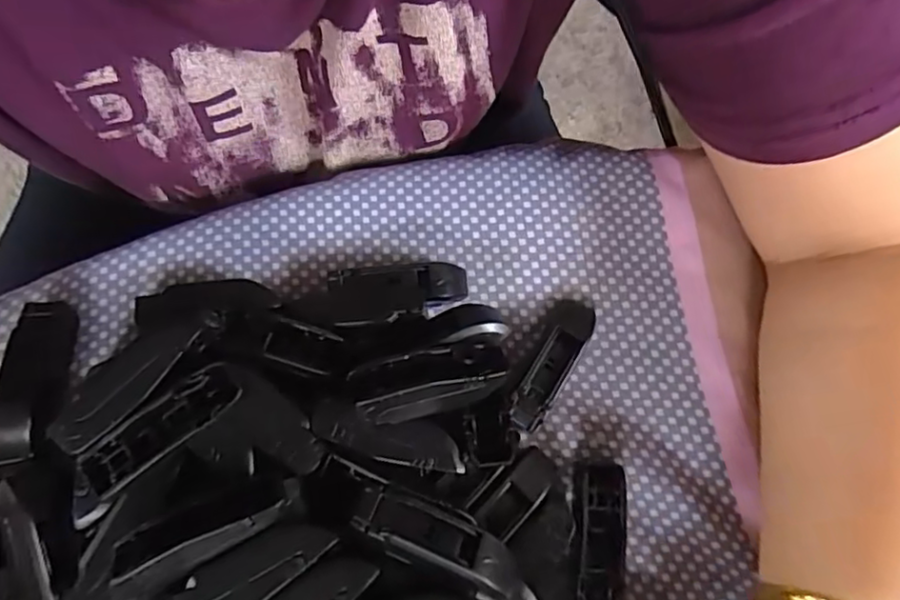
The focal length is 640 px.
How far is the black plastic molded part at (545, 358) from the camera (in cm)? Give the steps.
Endpoints: (580, 302), (516, 430)
Physical span ≈ 5.7 cm
Span in the image = √((580 - 516)² + (430 - 302)²) = 143 px
Depth = focal length × physical span / span in the image = 640 × 5.7 / 143 = 25.5 cm
